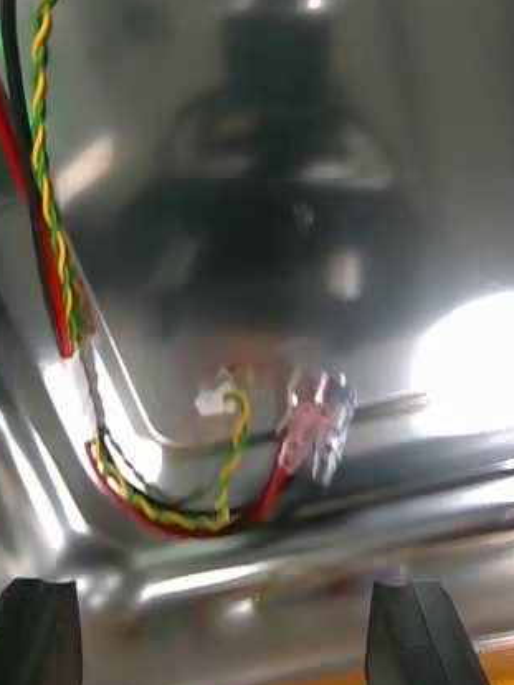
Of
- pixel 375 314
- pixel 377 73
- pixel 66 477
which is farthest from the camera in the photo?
pixel 66 477

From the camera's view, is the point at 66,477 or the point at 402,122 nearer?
the point at 402,122

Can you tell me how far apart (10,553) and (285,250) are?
0.101 m

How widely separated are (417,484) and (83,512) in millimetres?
84

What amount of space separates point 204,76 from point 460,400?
9.1 centimetres

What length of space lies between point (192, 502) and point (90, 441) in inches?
1.19

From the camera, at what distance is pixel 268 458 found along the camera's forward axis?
0.162 meters

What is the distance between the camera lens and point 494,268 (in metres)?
0.139

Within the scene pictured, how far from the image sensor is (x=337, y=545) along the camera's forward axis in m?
0.167

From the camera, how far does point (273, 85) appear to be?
0.124 meters

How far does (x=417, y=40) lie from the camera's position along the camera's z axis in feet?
0.393

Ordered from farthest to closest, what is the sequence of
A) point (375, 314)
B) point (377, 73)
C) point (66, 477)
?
point (66, 477), point (375, 314), point (377, 73)

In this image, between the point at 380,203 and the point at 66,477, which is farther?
the point at 66,477

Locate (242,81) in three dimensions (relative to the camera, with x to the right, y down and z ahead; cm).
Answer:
(-0.3, -5.1, 12.4)

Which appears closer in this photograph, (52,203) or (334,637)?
(52,203)

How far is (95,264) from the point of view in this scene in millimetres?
141

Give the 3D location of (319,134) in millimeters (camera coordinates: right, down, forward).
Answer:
(13, -42, 128)

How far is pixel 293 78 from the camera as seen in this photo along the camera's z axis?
12.3 cm

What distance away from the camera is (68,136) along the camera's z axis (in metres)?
0.129

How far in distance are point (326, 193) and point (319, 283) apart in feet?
0.064

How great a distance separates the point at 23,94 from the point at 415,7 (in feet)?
0.255

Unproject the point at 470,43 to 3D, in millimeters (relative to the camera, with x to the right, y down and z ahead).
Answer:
(40, -56, 120)

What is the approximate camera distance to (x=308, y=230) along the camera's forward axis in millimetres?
137
